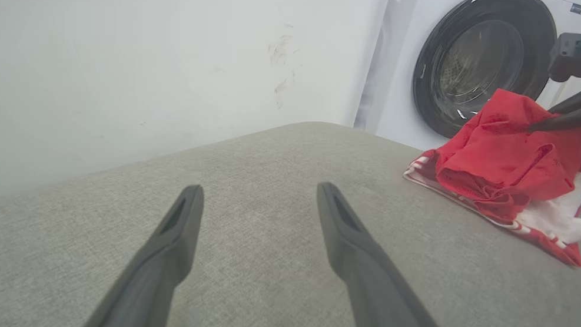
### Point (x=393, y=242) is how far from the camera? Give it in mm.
243 mm.

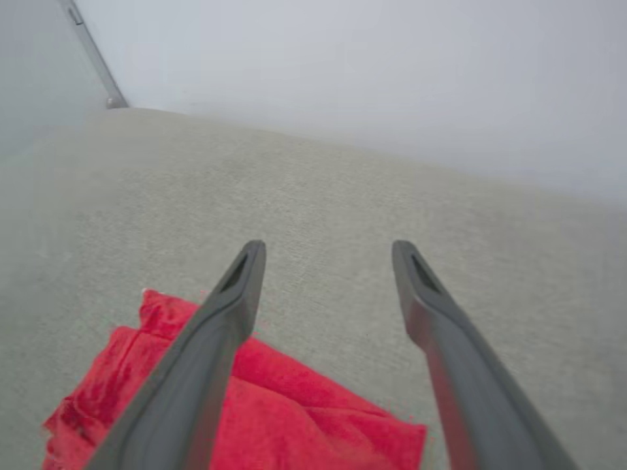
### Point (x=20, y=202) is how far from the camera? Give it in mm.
409 mm.

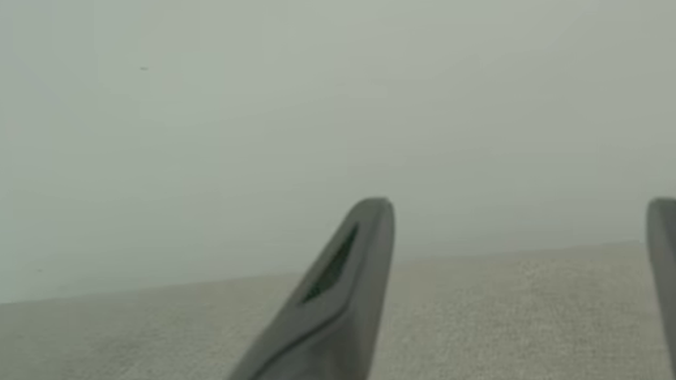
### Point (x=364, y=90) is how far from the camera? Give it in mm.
663 mm.

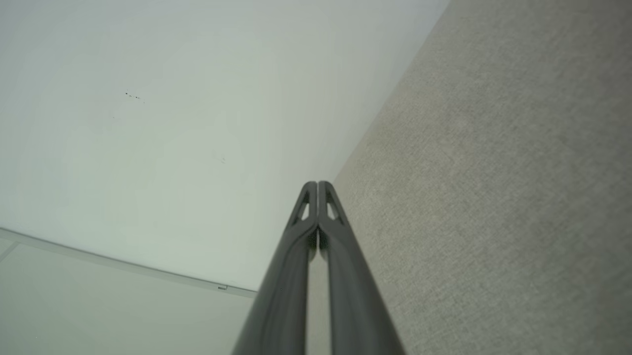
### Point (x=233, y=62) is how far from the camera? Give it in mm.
546 mm.

